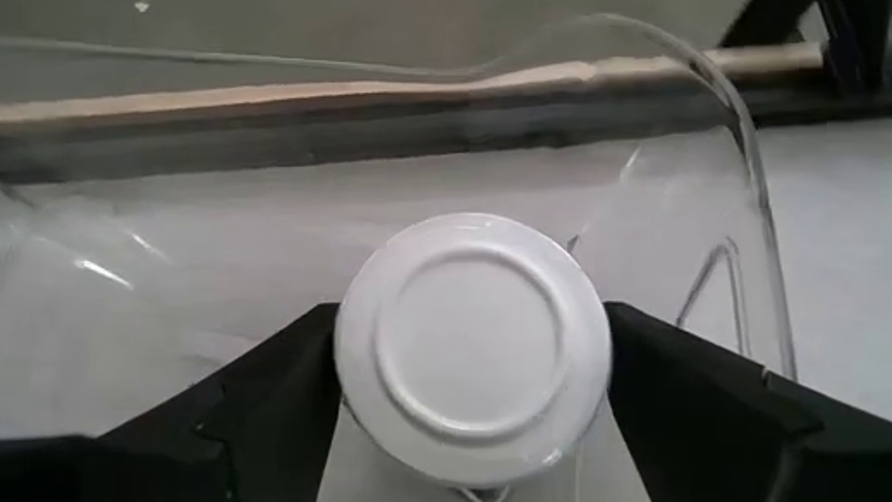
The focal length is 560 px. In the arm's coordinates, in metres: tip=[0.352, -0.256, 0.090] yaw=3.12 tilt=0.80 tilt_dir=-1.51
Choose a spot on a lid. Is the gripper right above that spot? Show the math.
Lid: at (473, 356)
Going straight down, the gripper lands at: (476, 324)
Gap right in the image ≈ -0.001 m
Gap up in the image ≈ -0.010 m
Image right, in the arm's axes = (cos(yaw), sin(yaw)) = (cos(3.12), sin(3.12)) = (-1.000, 0.022)
Image up, in the arm's axes = (-sin(yaw), cos(yaw)) = (-0.022, -1.000)
Move = gap right · image right + gap up · image up = -0.001 · (-1.000, 0.022) + (-0.010) · (-0.022, -1.000) = (0.001, 0.010) m
New position = tip + move = (0.352, -0.256) + (0.001, 0.010) = (0.353, -0.246) m
Distance to move = √(0.001² + 0.010²) = 0.010 m
Lined up (within 0.02 m)? 0.010 < 0.02, so yes
